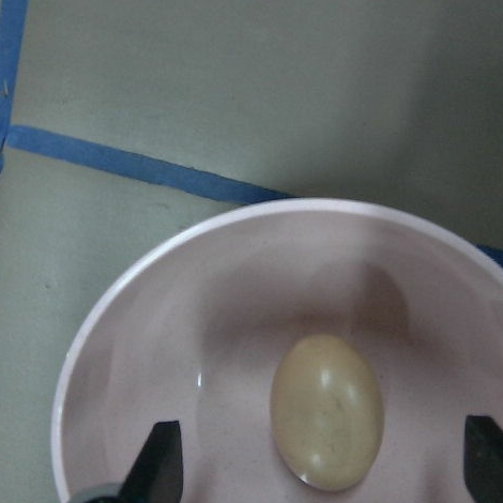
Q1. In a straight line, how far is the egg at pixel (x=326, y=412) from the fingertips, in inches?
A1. 0.6 in

